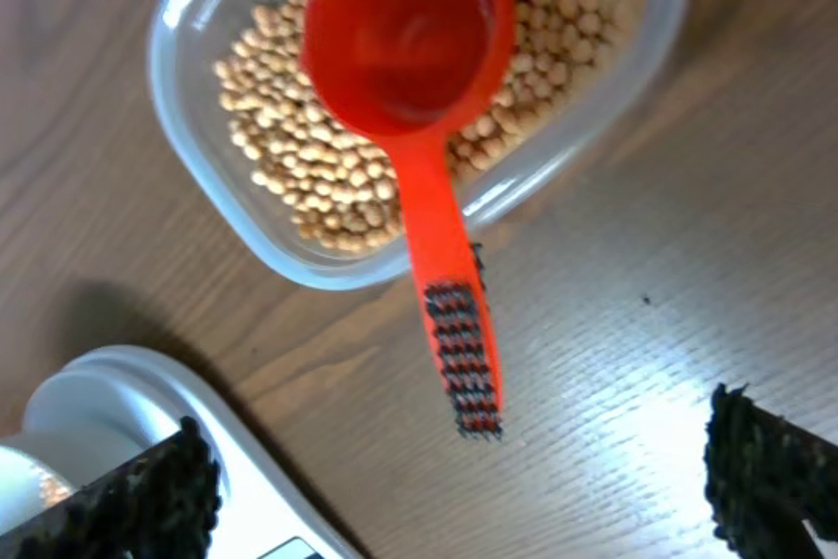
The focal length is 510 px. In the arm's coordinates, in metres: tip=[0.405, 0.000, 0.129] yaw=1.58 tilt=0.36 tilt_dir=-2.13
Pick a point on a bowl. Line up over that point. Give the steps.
Bowl: at (197, 25)
Spot straight below the gripper: (541, 285)
Error right in the image ≈ -0.107 m
Error up in the image ≈ 0.097 m
Image right, in the arm's axes = (cos(yaw), sin(yaw)) = (cos(1.58), sin(1.58)) = (-0.009, 1.000)
Image up, in the arm's axes = (-sin(yaw), cos(yaw)) = (-1.000, -0.009)
Move = error right × image right + error up × image up = -0.107 × (-0.009, 1.000) + 0.097 × (-1.000, -0.009) = (-0.096, -0.108) m
Goal = tip + move = (0.405, 0.000) + (-0.096, -0.108) = (0.309, -0.108) m
Length of the move = √((-0.096)² + (-0.108)²) = 0.144 m
Lined up before moving (within 0.02 m)? 0.144 ≥ 0.02, so no
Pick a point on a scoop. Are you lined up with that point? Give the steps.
Scoop: at (405, 56)
Spot straight below the gripper: (541, 285)
Error right in the image ≈ -0.040 m
Error up in the image ≈ 0.086 m
Image right, in the arm's axes = (cos(yaw), sin(yaw)) = (cos(1.58), sin(1.58)) = (-0.009, 1.000)
Image up, in the arm's axes = (-sin(yaw), cos(yaw)) = (-1.000, -0.009)
Move = error right × image right + error up × image up = -0.040 × (-0.009, 1.000) + 0.086 × (-1.000, -0.009) = (-0.086, -0.041) m
Goal = tip + move = (0.405, 0.000) + (-0.086, -0.041) = (0.319, -0.041) m
Length of the move = √((-0.086)² + (-0.041)²) = 0.095 m
Lined up (within 0.02 m)? 0.095 ≥ 0.02, so no
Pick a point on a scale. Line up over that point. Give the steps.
Scale: at (123, 393)
Spot straight below the gripper: (541, 285)
Error right in the image ≈ -0.213 m
Error up in the image ≈ -0.069 m
Image right, in the arm's axes = (cos(yaw), sin(yaw)) = (cos(1.58), sin(1.58)) = (-0.009, 1.000)
Image up, in the arm's axes = (-sin(yaw), cos(yaw)) = (-1.000, -0.009)
Move = error right × image right + error up × image up = -0.213 × (-0.009, 1.000) + (-0.069) × (-1.000, -0.009) = (0.071, -0.212) m
Goal = tip + move = (0.405, 0.000) + (0.071, -0.212) = (0.476, -0.212) m
Length of the move = √(0.071² + (-0.212)²) = 0.224 m
Lined up before moving (within 0.02 m)? 0.224 ≥ 0.02, so no
